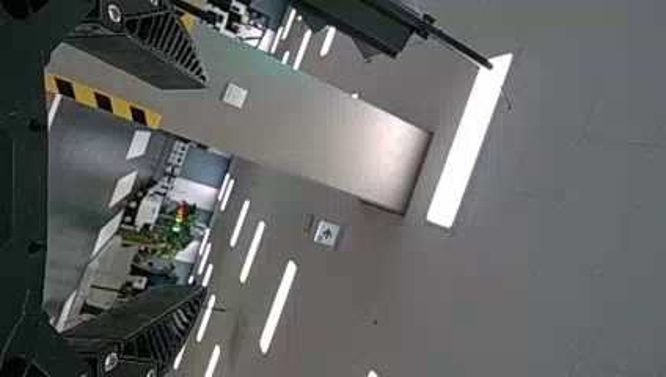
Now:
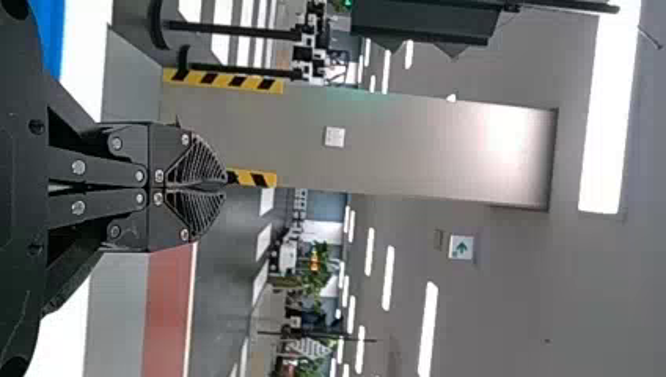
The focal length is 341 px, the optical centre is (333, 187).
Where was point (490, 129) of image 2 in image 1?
[379, 132]
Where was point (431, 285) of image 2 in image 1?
[291, 263]
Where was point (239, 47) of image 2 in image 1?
out of view
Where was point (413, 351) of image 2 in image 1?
[260, 323]
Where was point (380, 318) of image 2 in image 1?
[235, 288]
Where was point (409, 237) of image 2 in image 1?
[282, 216]
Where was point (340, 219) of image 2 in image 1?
[216, 185]
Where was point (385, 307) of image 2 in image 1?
[242, 279]
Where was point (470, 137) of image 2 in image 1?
[360, 135]
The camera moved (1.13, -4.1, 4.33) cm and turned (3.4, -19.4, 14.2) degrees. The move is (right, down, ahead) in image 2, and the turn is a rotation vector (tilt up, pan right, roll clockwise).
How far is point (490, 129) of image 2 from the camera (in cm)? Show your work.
In image 1: (379, 132)
Lens distortion: small
Without the rotation = (379, 132) rotated by (-3.4, 19.4, -14.2) degrees = (490, 122)
Disparity in y = 122 - 129 = -7 px, too small to triangulate
Depth by eye ~ 232.7 cm
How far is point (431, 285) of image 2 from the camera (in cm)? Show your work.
In image 1: (291, 263)
Lens distortion: small
Without the rotation = (291, 263) rotated by (-3.4, 19.4, -14.2) degrees = (431, 280)
Disparity in y = 280 - 285 = -5 px, too small to triangulate
Depth by eye ~ 443.9 cm
